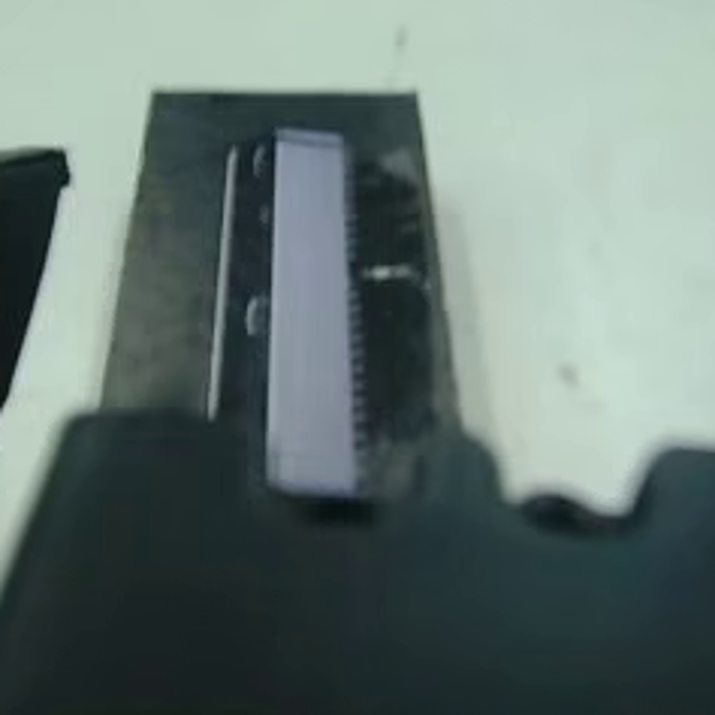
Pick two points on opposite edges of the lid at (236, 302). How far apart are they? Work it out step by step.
Actual size ≈ 5.1 cm
Endpoints: (120, 301), (446, 305)
Size in pixels = √((446 − 120)² + (305 − 301)²) = 326 px
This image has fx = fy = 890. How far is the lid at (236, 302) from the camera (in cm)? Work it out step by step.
Distance = focal length × actual size / size in pixels = 890 × 5.1 / 326 = 13.9 cm
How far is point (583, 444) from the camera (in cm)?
15.4
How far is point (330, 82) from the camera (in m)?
0.210
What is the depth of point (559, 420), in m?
0.157
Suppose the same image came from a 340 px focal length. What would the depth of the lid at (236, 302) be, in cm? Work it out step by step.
Distance = focal length × actual size / size in pixels = 340 × 5.1 / 326 = 5.3 cm
